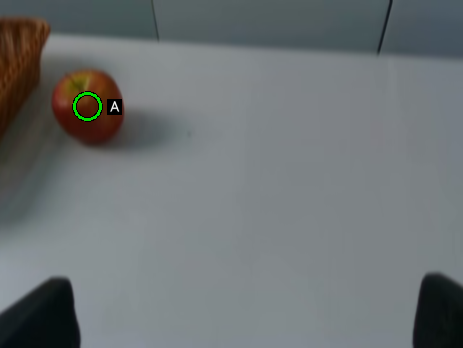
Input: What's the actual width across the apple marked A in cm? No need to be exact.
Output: Around 8 cm, I'd say.
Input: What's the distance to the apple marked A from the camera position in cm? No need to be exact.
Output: Roughly 49 cm.
